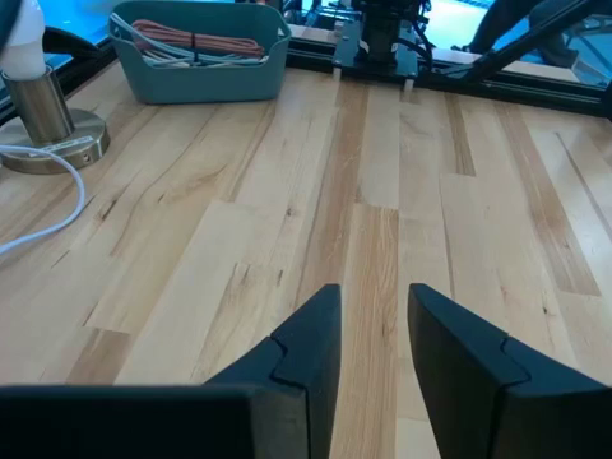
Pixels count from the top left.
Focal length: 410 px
Judging by depth only, is point (390, 315) nearer to the viewer than point (288, 352)? Reply YES or NO.
Answer: NO
Judging by depth only, is point (390, 73) nearer to the viewer than point (119, 244)? Reply YES or NO.
Answer: NO
Judging by depth only, is point (318, 97) nearer to the viewer than point (538, 286)? Reply YES or NO.
Answer: NO
Camera distance of point (476, 270) (cm)?
Answer: 38.5
dist point (288, 352) to point (318, 97) (cm)?
Answer: 64.4
